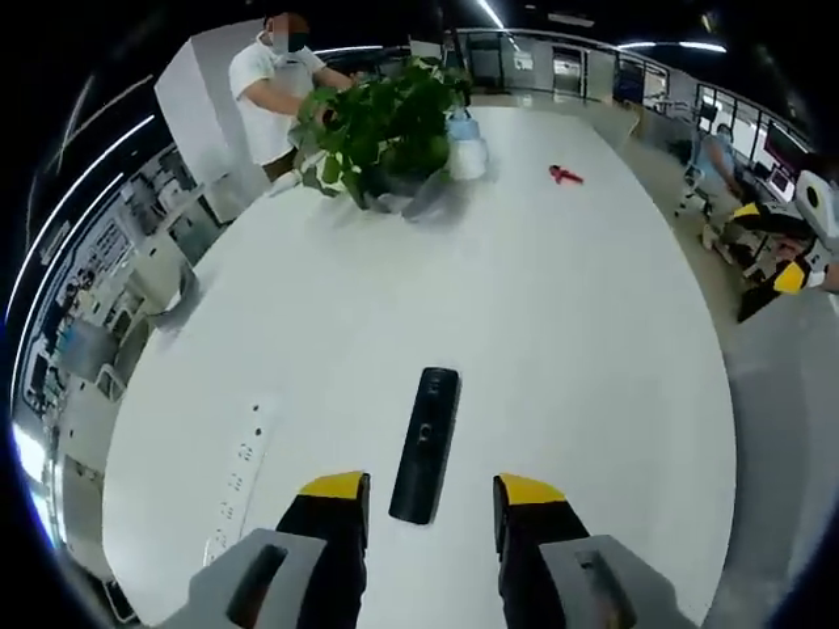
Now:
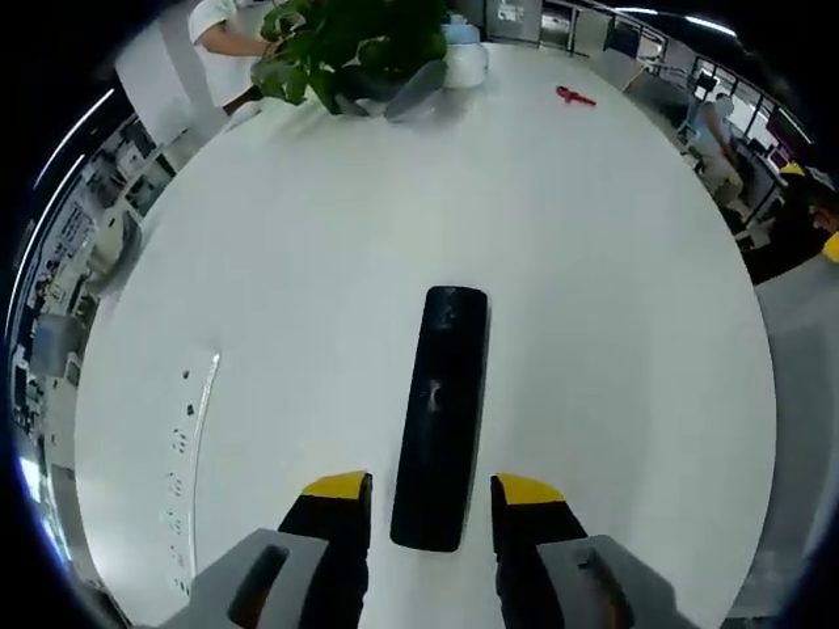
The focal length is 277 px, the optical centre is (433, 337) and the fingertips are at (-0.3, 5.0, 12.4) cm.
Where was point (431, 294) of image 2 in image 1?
[425, 371]
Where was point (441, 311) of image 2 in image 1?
[430, 383]
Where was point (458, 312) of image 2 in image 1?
[441, 384]
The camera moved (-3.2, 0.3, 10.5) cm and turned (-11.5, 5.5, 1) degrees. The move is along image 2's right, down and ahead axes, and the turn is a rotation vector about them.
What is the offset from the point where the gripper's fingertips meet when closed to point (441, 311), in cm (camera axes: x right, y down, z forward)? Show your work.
Same point in image 1: (430, 383)
Lens distortion: small
With the camera's turn undone = (430, 383) rotated by (11.5, -5.5, -1) degrees = (404, 327)
Parallax in x = 404 − 441 = -37 px
Pixels from centre = 404 − 433 = -29 px
Depth = (focal length × move right − pixels from centre × move ahead) ÷ parallax = (277 × (-3.2) − (-29) × 10.5) ÷ (-37) = (-886.4 − (-304.5)) ÷ (-37) = -581.9 ÷ (-37) = 15.7 cm
Right of the camera = (x − centre x) × depth ÷ focal length = (441 − 433) × 15.7 ÷ 277 = 0.5 cm
Down from the camera = (y − centre y) × depth ÷ focal length = (311 − 337) × 15.7 ÷ 277 = -1.5 cm
From the fingertips = (right, down, depth) − fingertips = (0.5, -1.5, 15.7) − (-0.3, 5.0, 12.4) = (0.8, -6.5, 3.3) cm
Between the fingers? no
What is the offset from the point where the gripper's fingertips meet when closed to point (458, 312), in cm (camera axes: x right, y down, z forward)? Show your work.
Same point in image 1: (441, 384)
Lens distortion: small
With the camera's turn undone = (441, 384) rotated by (11.5, -5.5, -1) degrees = (415, 328)
Parallax in x = 415 − 458 = -43 px
Pixels from centre = 415 − 433 = -18 px
Depth = (focal length × move right − pixels from centre × move ahead) ÷ parallax = (277 × (-3.2) − (-18) × 10.5) ÷ (-43) = (-886.4 − (-189)) ÷ (-43) = -697.4 ÷ (-43) = 16.2 cm
Right of the camera = (x − centre x) × depth ÷ focal length = (458 − 433) × 16.2 ÷ 277 = 1.5 cm
Down from the camera = (y − centre y) × depth ÷ focal length = (312 − 337) × 16.2 ÷ 277 = -1.5 cm
From the fingertips = (right, down, depth) − fingertips = (1.5, -1.5, 16.2) − (-0.3, 5.0, 12.4) = (1.8, -6.5, 3.8) cm
Between the fingers? no
